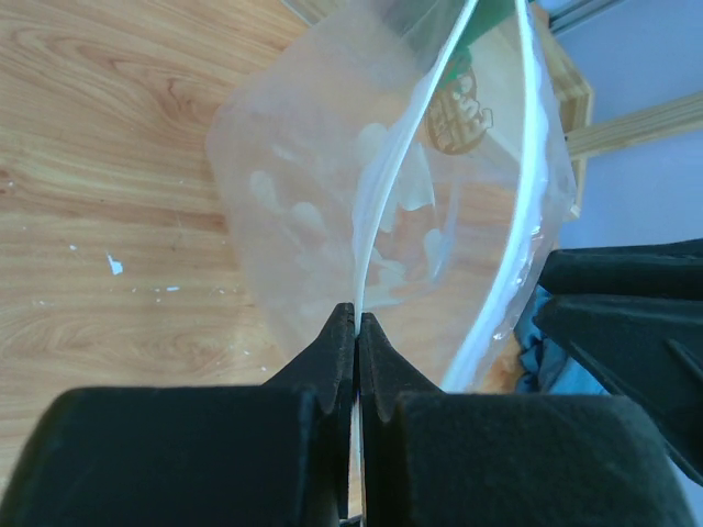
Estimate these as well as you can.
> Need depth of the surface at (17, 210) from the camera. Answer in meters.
0.269m
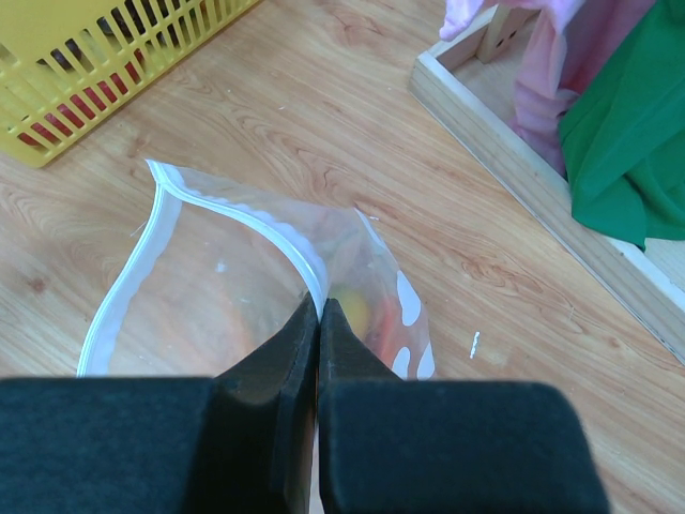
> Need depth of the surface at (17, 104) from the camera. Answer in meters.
0.353m
